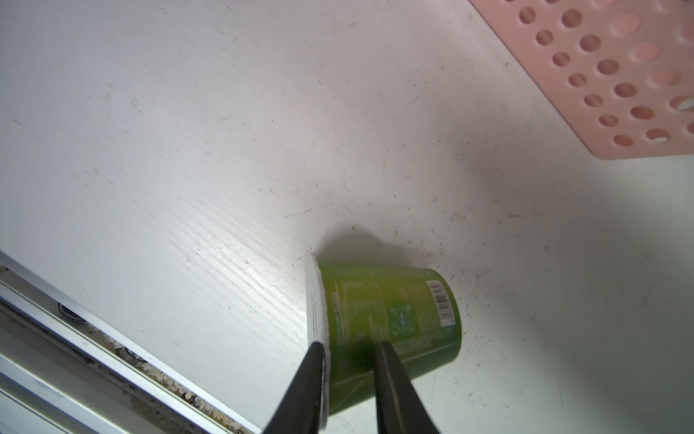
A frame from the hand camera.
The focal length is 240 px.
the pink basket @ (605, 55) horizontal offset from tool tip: Right: 13 cm
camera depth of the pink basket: 12 cm
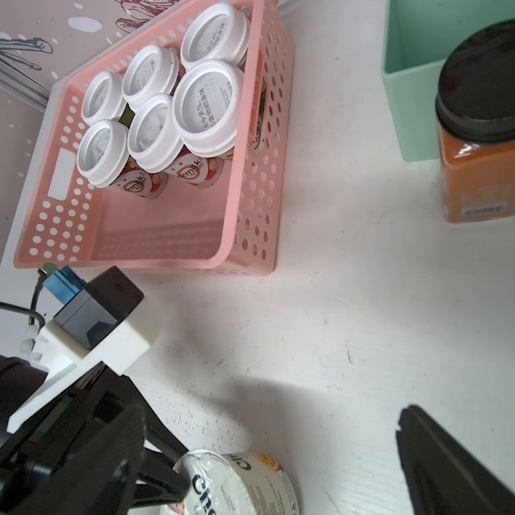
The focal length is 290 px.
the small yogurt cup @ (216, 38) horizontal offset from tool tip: Left: 5 cm
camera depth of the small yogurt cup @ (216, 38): 26 cm
